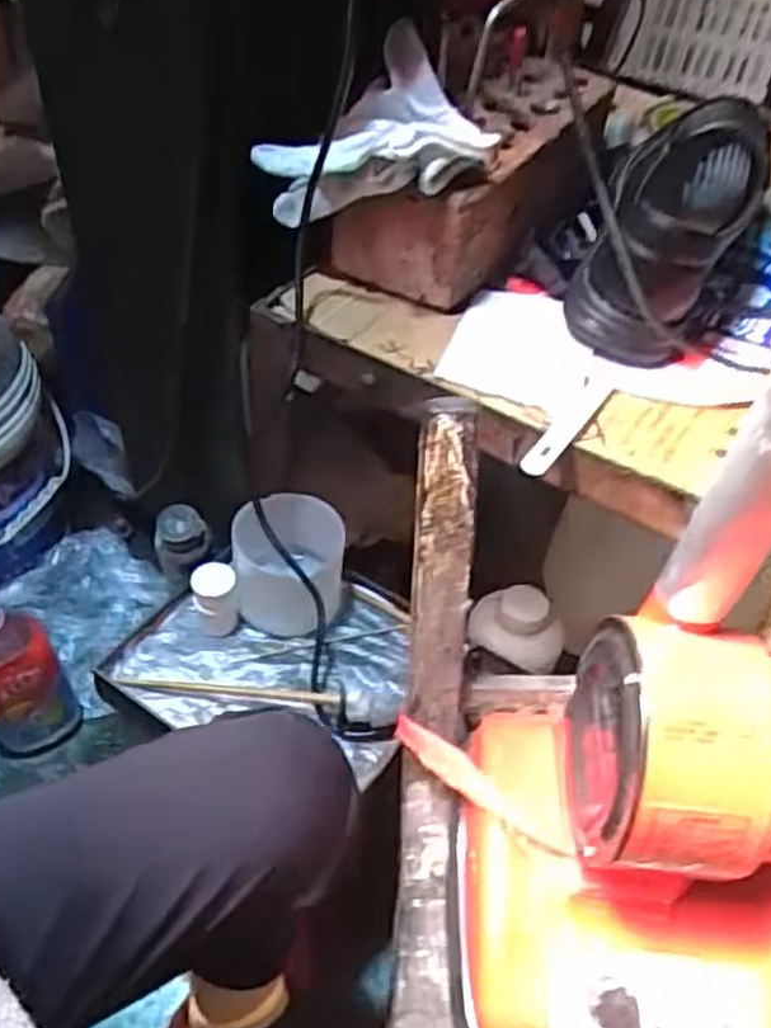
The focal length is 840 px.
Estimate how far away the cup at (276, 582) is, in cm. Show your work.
Edge pixels: (288, 493), (288, 639)
True size ≈ 12.0 cm
Apparent size = 639 - 493 = 146 px
Distance = focal length × true size / apparent size = 840 × 12.0 / 146 = 69.0 cm
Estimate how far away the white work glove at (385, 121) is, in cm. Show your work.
Edge pixels: (273, 217), (442, 86)
True size ≈ 14.0 cm
Apparent size = √((442 - 273)² + (217 - 86)²) = 214 px
Distance = focal length × true size / apparent size = 840 × 14.0 / 214 = 55.0 cm
